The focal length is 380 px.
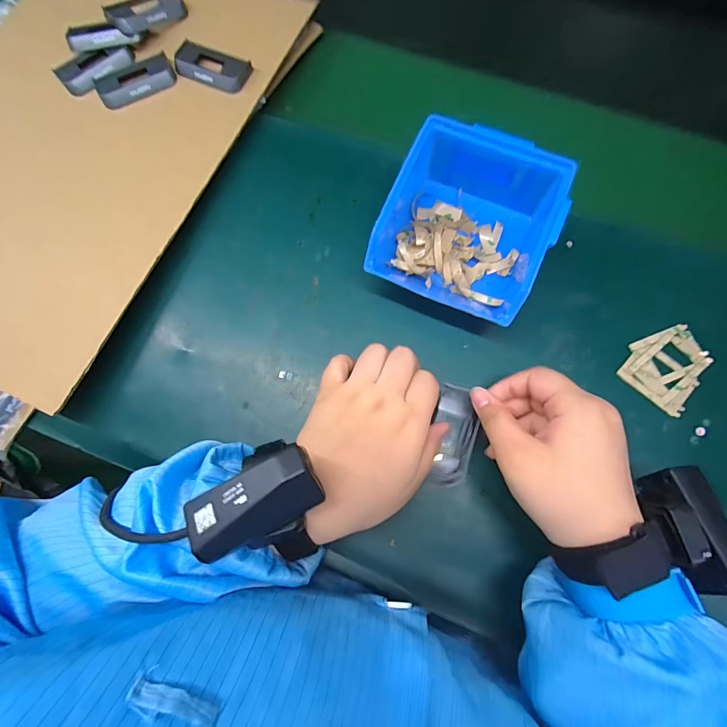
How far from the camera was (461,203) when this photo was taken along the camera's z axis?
34.6cm

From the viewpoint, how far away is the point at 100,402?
12.41 inches

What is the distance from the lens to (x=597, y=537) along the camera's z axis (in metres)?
0.214

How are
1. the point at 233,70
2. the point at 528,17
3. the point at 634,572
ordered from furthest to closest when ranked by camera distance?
the point at 528,17
the point at 233,70
the point at 634,572

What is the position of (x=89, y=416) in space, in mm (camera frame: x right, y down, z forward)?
(-227, 44, 313)

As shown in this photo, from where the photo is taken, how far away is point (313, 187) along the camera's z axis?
35.2cm

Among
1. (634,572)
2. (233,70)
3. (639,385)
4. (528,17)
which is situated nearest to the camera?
(634,572)

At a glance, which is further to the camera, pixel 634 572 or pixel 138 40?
pixel 138 40

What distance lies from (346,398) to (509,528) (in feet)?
0.540

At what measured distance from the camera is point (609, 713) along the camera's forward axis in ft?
0.631

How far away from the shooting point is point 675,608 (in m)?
0.206

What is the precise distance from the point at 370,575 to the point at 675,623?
0.181 metres

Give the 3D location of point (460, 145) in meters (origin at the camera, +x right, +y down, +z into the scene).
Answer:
(0.079, -0.178, 0.308)

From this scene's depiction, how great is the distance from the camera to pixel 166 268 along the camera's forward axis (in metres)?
0.329

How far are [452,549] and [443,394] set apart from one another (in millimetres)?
121

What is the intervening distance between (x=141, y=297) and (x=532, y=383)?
0.319 m

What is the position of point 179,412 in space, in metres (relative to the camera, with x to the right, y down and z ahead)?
(-0.154, 0.041, 0.317)

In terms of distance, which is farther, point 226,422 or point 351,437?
point 226,422

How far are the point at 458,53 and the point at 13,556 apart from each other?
37.63 inches

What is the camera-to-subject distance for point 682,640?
193 millimetres

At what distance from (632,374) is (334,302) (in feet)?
0.834

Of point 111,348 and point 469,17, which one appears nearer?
point 111,348

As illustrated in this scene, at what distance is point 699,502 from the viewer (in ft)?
0.740
